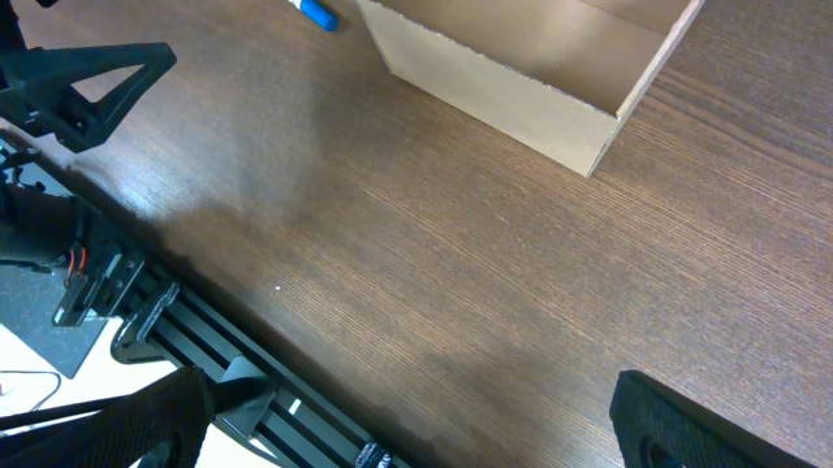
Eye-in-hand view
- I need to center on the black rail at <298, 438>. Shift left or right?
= left
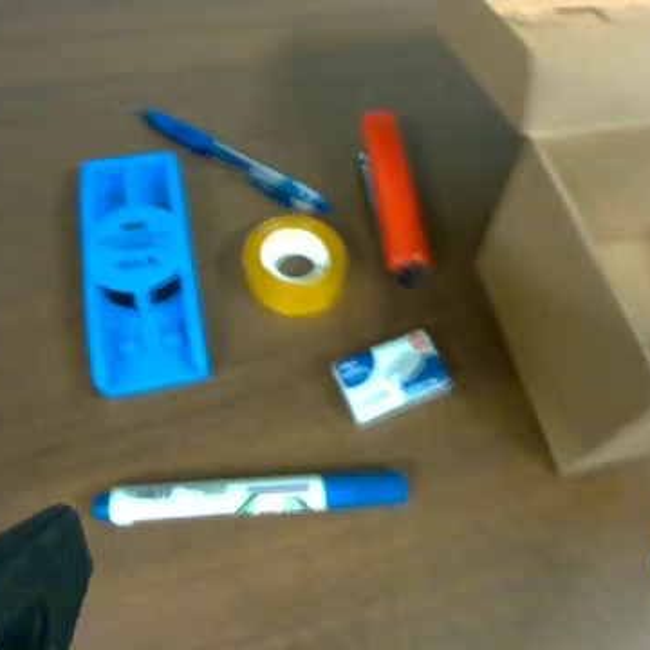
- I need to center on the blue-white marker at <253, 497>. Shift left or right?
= left
